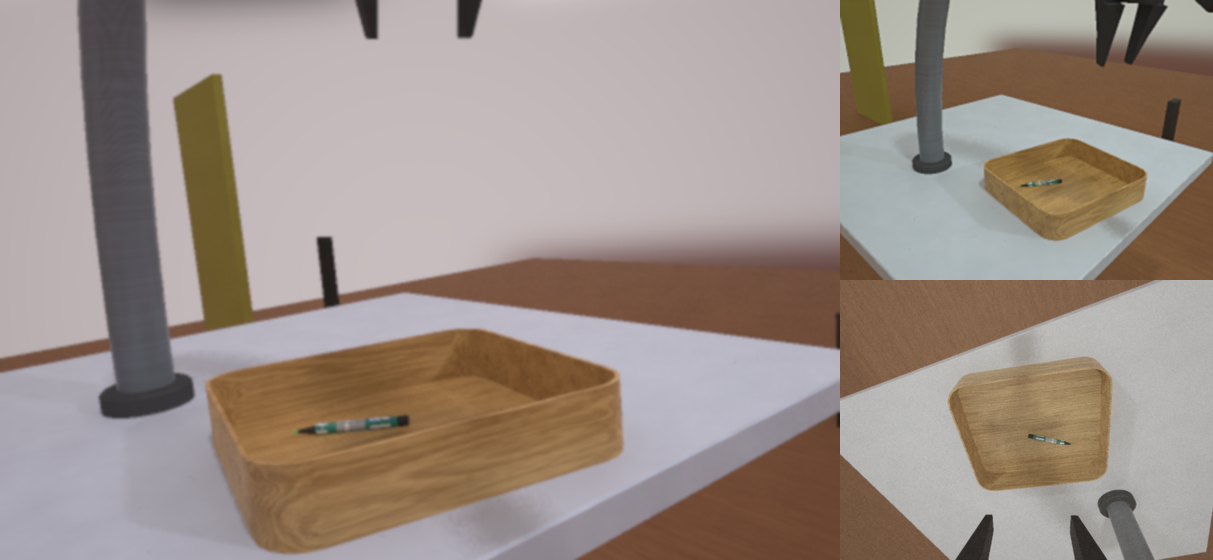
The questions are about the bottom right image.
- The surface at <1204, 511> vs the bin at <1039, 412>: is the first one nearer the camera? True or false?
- false
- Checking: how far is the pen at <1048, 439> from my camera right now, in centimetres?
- 44.3 cm
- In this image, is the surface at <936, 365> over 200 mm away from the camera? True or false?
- true
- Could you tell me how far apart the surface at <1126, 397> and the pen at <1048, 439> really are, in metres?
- 0.167 m
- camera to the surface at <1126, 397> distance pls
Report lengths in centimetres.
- 40.6 cm
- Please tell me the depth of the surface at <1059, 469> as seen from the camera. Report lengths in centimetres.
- 48.3 cm
